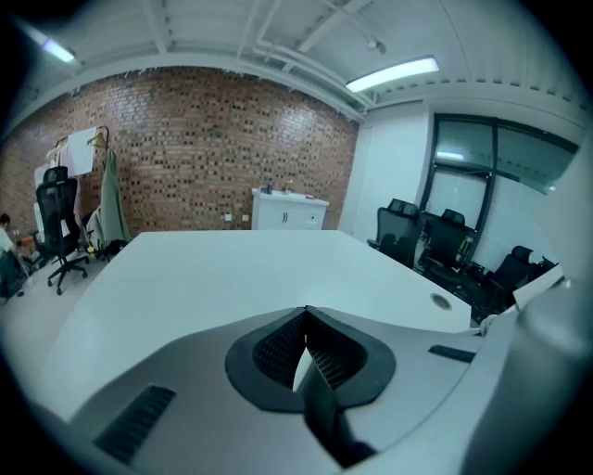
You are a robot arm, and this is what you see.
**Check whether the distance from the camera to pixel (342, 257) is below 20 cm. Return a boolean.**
False

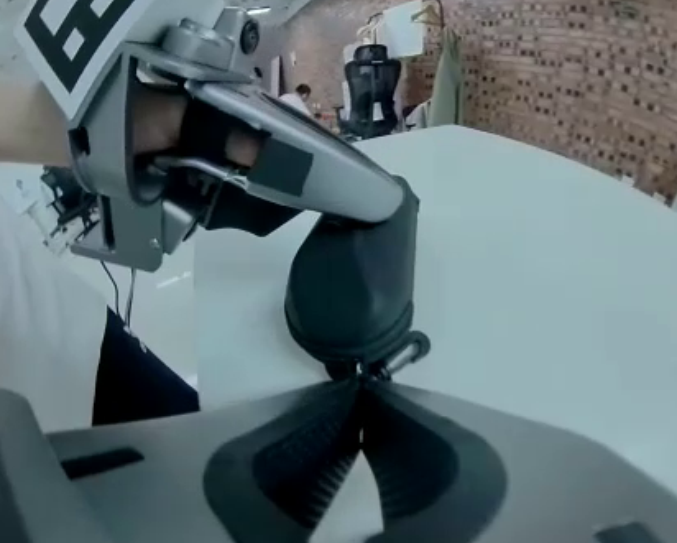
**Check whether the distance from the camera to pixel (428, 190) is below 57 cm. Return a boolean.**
True

